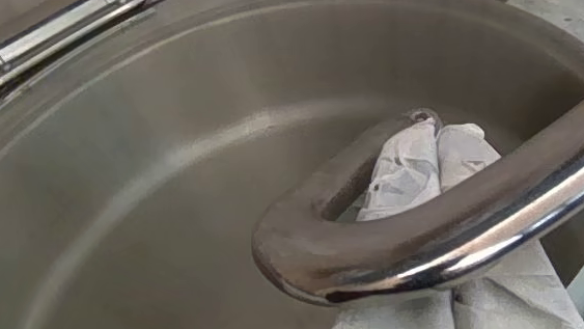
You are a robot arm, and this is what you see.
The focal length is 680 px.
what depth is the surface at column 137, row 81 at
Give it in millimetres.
385mm
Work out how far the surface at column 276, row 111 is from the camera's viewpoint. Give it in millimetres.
398mm
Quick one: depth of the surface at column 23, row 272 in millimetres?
353mm
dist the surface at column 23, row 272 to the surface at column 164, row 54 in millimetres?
134mm
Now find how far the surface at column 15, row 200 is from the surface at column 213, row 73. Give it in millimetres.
123mm
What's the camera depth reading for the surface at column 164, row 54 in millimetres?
386mm
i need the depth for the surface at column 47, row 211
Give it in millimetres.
368mm
